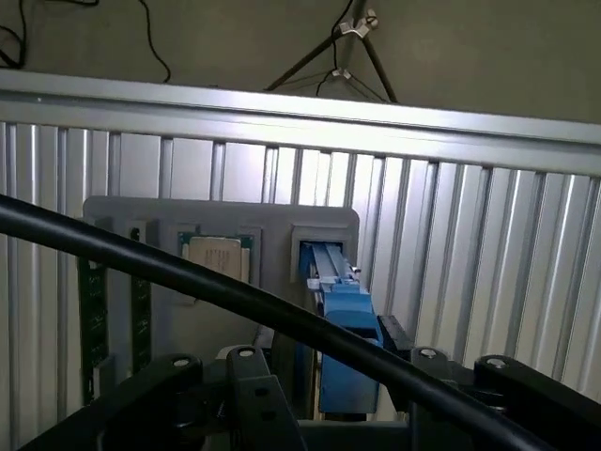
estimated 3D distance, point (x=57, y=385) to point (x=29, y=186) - 163 millimetres
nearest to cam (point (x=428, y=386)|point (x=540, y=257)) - point (x=428, y=386)
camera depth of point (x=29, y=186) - 281 millimetres
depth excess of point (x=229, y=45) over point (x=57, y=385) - 785 millimetres
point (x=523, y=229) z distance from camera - 277 millimetres
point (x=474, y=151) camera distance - 271 millimetres
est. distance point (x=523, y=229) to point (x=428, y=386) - 246 millimetres
